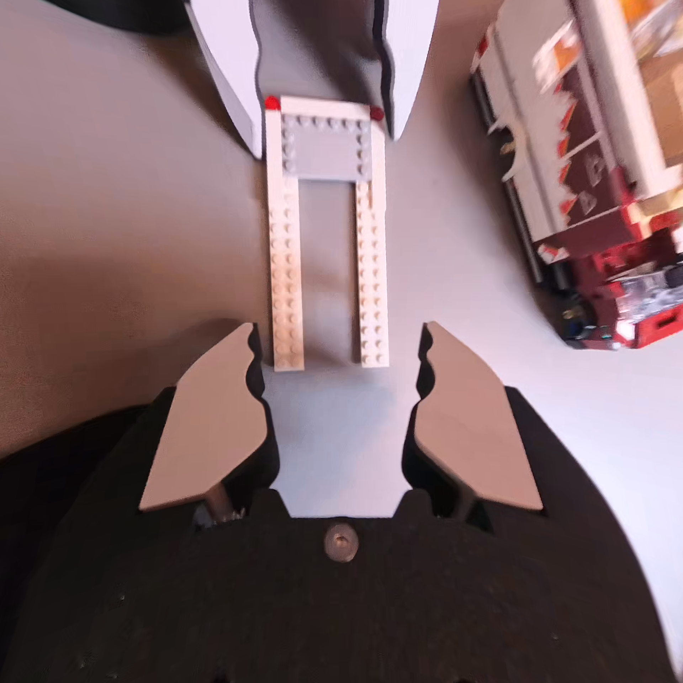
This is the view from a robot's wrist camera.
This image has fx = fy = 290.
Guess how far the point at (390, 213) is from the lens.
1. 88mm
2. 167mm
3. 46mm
2
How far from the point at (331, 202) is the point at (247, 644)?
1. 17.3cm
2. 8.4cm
1
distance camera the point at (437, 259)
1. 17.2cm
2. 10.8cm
1
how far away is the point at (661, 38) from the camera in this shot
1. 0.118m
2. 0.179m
1
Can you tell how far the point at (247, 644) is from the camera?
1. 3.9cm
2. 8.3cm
1
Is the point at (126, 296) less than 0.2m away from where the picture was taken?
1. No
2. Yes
2
